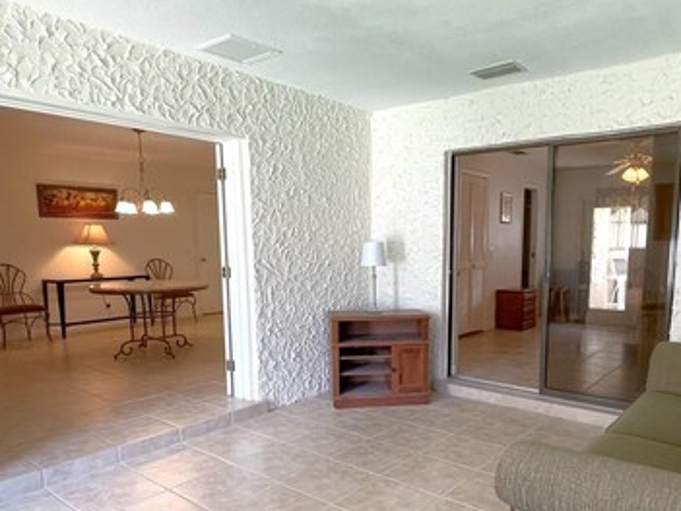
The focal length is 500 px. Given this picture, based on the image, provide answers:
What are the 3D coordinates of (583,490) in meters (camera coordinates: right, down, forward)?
(0.66, 0.64, 1.23)

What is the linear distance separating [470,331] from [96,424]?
4.57 m

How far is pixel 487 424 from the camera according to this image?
3491mm

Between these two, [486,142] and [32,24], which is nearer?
[32,24]

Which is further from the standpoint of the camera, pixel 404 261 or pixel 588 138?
pixel 404 261

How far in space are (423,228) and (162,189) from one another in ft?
18.4

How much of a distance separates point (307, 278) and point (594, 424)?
8.18ft

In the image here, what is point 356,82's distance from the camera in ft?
12.9

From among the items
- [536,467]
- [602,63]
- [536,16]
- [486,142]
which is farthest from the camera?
[486,142]

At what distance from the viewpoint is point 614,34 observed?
9.46ft

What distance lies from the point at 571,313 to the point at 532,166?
3.47 m

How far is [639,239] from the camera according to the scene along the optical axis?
351cm

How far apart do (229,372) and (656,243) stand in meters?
3.32

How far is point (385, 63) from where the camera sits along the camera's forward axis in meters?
3.50

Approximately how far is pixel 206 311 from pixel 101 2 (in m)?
6.70

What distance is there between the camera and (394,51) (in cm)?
328

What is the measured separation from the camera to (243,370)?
13.0ft

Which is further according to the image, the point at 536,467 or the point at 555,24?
the point at 555,24

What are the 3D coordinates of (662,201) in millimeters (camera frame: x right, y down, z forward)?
(2220, -361, 3303)

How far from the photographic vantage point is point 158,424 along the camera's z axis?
351 cm

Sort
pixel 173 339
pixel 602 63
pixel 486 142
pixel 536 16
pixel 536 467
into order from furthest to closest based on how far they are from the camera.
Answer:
pixel 173 339 > pixel 486 142 > pixel 602 63 > pixel 536 16 > pixel 536 467

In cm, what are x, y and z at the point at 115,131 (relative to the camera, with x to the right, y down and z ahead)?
(-242, -131, 608)

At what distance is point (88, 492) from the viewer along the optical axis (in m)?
2.74
